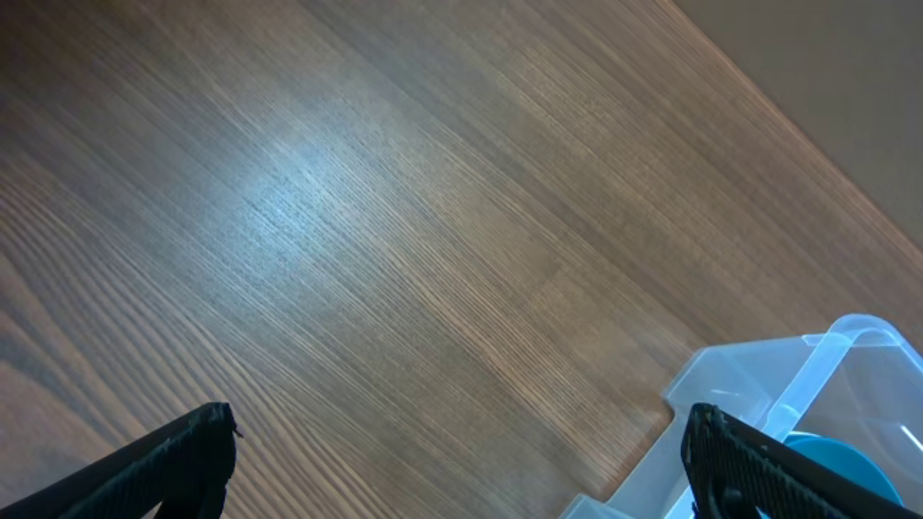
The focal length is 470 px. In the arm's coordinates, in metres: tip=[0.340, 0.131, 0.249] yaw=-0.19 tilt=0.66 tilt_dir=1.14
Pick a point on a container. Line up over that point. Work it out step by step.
Container: at (760, 374)
Spot straight below the gripper: (396, 368)
Error right in the image ≈ 0.277 m
Error up in the image ≈ -0.003 m
Image right, in the arm's axes = (cos(yaw), sin(yaw)) = (cos(-0.19), sin(-0.19)) = (0.982, -0.189)
Image up, in the arm's axes = (-sin(yaw), cos(yaw)) = (0.189, 0.982)
Move = error right × image right + error up × image up = 0.277 × (0.982, -0.189) + (-0.003) × (0.189, 0.982) = (0.271, -0.055) m
Target = tip + move = (0.340, 0.131) + (0.271, -0.055) = (0.611, 0.076) m
Distance to move = √(0.271² + (-0.055)²) = 0.277 m
Lined up already (within 0.02 m)? 0.277 ≥ 0.02, so no
